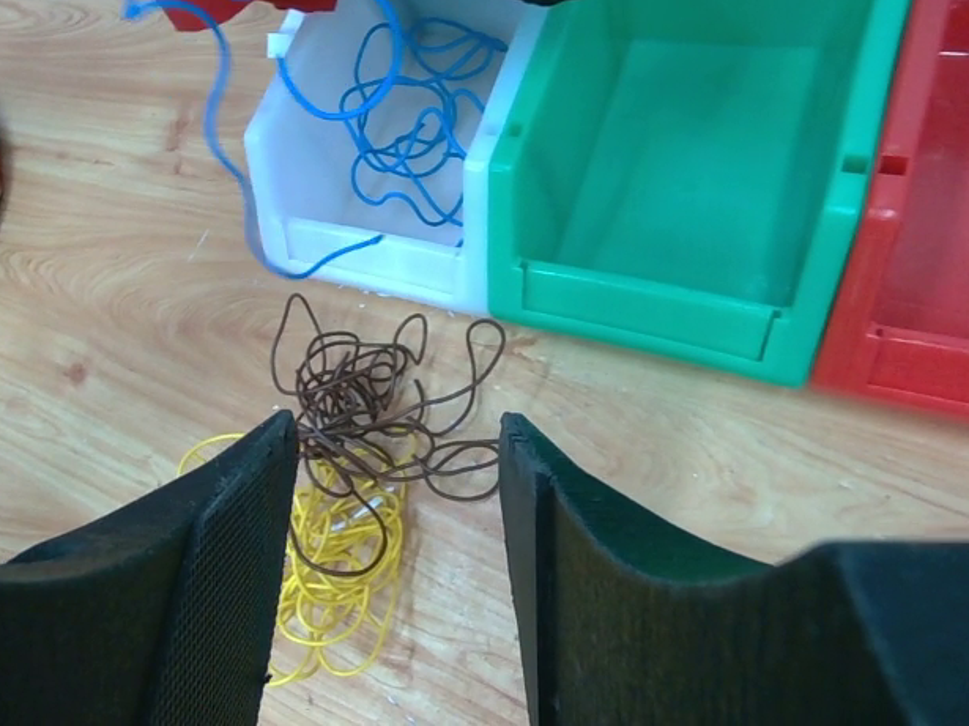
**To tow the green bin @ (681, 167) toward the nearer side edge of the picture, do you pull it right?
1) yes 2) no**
1

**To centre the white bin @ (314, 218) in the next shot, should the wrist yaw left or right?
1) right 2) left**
2

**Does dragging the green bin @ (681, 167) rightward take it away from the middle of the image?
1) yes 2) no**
1

